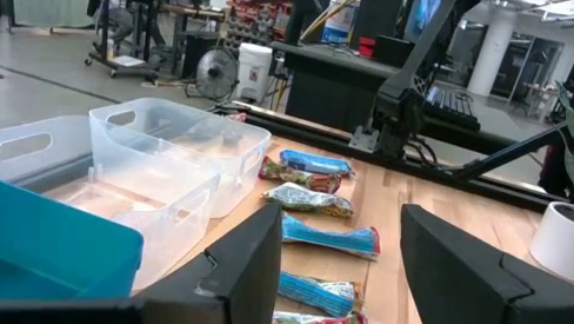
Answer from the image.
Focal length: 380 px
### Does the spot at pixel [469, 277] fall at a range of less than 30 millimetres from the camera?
No.

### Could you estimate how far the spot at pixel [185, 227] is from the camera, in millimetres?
382 millimetres.

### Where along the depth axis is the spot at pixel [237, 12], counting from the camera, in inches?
157.3 inches.

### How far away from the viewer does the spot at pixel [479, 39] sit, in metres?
4.208 metres.

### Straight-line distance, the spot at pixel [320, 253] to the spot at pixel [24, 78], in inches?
167.2 inches.

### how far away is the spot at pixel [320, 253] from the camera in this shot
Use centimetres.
46.6 centimetres.

